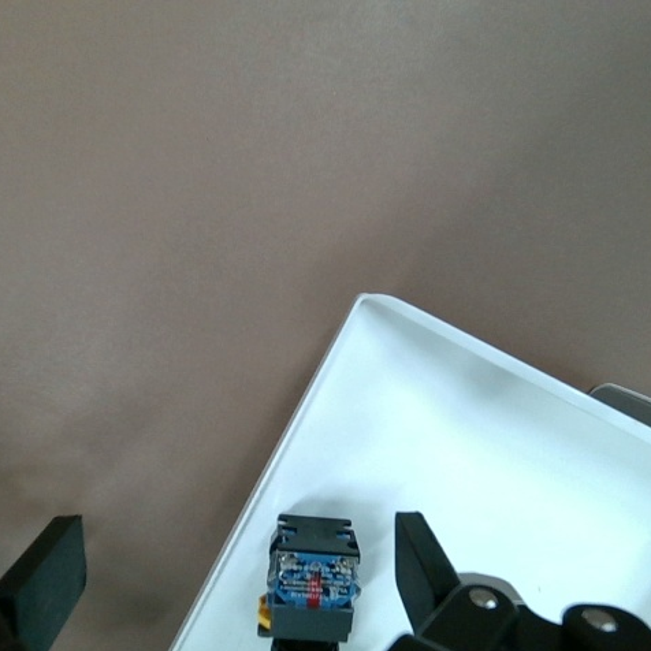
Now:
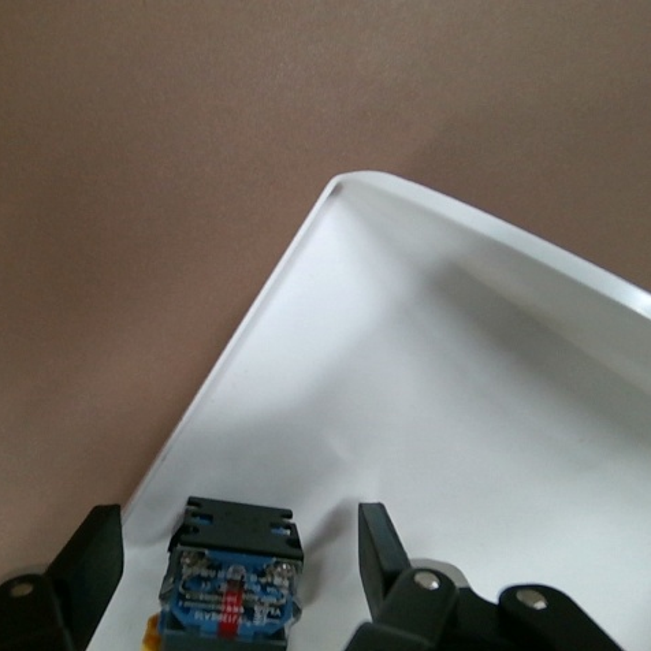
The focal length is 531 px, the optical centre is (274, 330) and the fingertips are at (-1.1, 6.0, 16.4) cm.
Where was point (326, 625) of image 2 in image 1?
[377, 595]
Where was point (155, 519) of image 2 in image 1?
[257, 530]
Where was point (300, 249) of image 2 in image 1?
[340, 343]
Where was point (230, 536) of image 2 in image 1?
[309, 542]
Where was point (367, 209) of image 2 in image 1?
[386, 313]
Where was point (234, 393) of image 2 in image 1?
[303, 442]
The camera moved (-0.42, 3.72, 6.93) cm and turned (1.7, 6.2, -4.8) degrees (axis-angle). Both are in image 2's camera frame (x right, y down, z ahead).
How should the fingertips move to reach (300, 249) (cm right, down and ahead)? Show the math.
In image 1: (340, 343)
Lens distortion: small
With the camera's turn undone = (340, 343) rotated by (-1.7, -6.2, 4.8) degrees = (280, 362)
Disparity in y = 362 - 249 = 113 px
Pixels from centre = 362 - 330 = 32 px
Depth = (focal length * move down - pixels from centre * move ahead) / disparity = (531 * 3.72 - 32 * 6.93) / 113 = (1975.32 - 221.76) / 113 = 1753.56 / 113 = 15.5 cm
Right of the camera = (x - centre x) * depth / focal length = (300 - 274) * 15.5 / 531 = 0.8 cm
Down from the camera = (y - centre y) * depth / focal length = (249 - 330) * 15.5 / 531 = -2.4 cm
From the fingertips = (right, down, depth) - fingertips = (0.8, -2.4, 15.5) - (-1.1, 6.0, 16.4) = (1.9, -8.4, -0.9) cm
Between the fingers? no
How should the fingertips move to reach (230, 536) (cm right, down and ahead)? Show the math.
In image 1: (309, 542)
Lens distortion: small, but there's too little parallax to triangulate reliably
Estimated depth ≈ 14.3 cm
Right of the camera = (x - centre x) * depth / focal length = (230 - 274) * 14.3 / 531 = -1.2 cm
Down from the camera = (y - centre y) * depth / focal length = (536 - 330) * 14.3 / 531 = 5.5 cm
From the fingertips = (right, down, depth) - fingertips = (-1.2, 5.5, 14.3) - (-1.1, 6.0, 16.4) = (-0.1, -0.5, -2.1) cm
Between the fingers? yes
